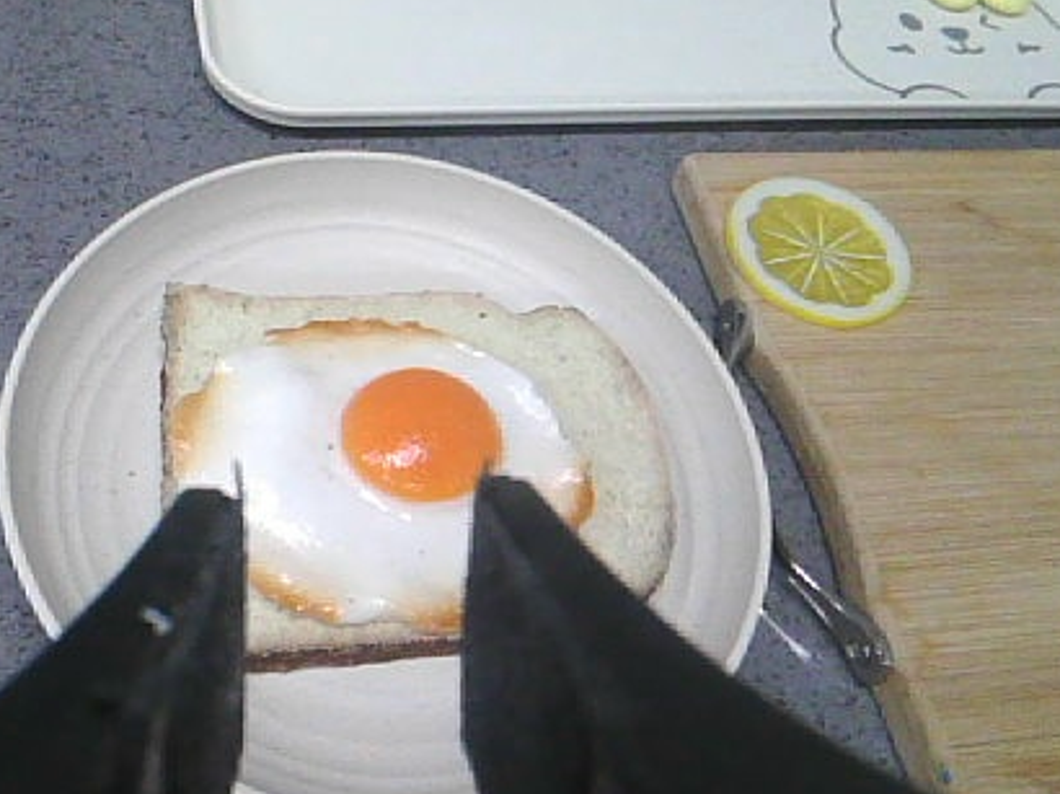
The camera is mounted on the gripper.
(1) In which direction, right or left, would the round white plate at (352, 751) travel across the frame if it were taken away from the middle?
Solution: left
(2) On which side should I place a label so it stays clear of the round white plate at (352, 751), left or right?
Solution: right
